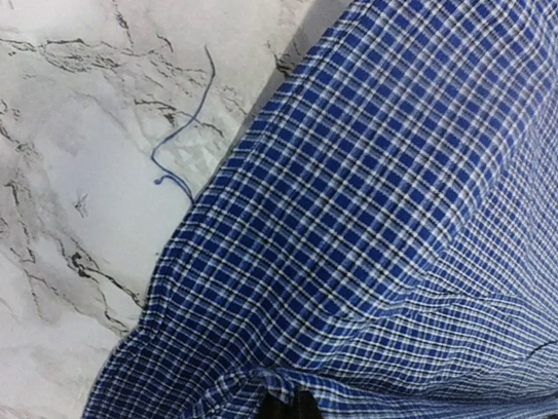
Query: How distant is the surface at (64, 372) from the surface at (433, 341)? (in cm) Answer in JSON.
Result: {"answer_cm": 16.4}
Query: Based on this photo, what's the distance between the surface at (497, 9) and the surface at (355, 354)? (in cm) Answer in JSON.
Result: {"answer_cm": 13.8}
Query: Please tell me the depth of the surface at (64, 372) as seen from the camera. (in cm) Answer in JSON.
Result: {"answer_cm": 10.6}
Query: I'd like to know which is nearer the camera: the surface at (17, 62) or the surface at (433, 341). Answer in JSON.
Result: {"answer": "surface at (17, 62)"}
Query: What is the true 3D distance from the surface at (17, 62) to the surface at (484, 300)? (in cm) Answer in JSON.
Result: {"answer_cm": 22.8}
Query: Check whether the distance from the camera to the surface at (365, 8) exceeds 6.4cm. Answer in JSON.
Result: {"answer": true}
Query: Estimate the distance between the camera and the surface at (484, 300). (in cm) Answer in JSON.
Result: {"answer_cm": 15.7}
